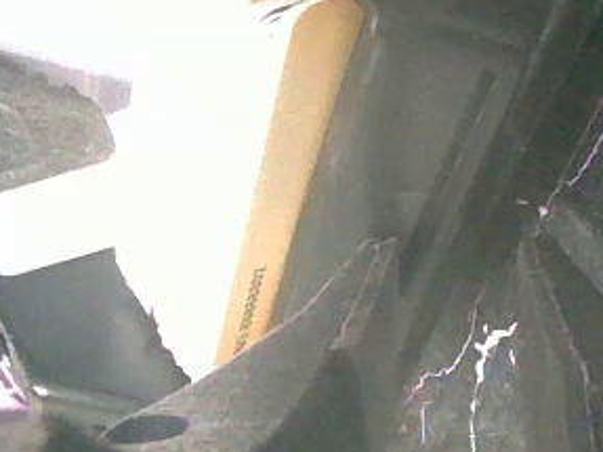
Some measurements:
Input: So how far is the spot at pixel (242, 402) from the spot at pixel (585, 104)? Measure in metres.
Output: about 0.092 m
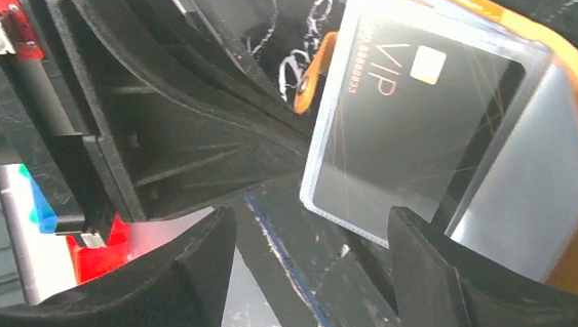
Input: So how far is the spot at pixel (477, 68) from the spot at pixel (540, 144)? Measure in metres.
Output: about 0.030 m
